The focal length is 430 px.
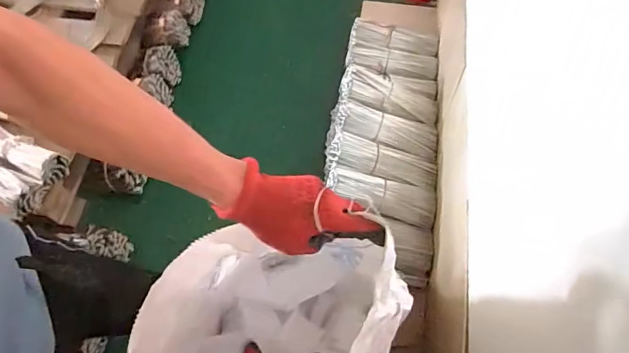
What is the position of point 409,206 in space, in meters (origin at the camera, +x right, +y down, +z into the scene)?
(0.268, 0.084, 1.222)

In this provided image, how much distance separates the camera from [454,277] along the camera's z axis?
44.47 inches

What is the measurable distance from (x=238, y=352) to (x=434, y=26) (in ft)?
4.433

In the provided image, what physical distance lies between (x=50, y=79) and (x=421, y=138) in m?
1.119

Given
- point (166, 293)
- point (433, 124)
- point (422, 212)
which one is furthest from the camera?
point (433, 124)

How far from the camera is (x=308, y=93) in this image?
1.950m

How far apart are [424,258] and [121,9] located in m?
1.317

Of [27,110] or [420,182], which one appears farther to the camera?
[420,182]

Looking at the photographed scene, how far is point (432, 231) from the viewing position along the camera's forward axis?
119.7 cm

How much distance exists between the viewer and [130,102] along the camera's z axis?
35.7 cm

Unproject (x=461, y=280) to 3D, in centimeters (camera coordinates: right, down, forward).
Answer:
(38.0, 26.9, 112.1)

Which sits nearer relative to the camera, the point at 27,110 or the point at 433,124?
the point at 27,110

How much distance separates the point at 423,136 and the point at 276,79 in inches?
35.45

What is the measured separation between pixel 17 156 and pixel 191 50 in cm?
101.2

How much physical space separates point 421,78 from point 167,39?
907 mm

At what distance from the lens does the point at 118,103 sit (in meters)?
0.351

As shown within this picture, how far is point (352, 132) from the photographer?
128.9 cm

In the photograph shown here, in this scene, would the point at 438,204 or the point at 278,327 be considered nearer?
the point at 278,327

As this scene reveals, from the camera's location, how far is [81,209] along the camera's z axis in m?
1.322

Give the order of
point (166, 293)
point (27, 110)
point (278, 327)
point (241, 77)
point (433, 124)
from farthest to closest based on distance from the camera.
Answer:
point (241, 77) > point (433, 124) > point (278, 327) > point (166, 293) > point (27, 110)

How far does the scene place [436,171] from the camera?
128.1 centimetres

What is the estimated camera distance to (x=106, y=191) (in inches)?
51.52

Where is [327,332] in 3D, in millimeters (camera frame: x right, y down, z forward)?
(21, 254, 703)
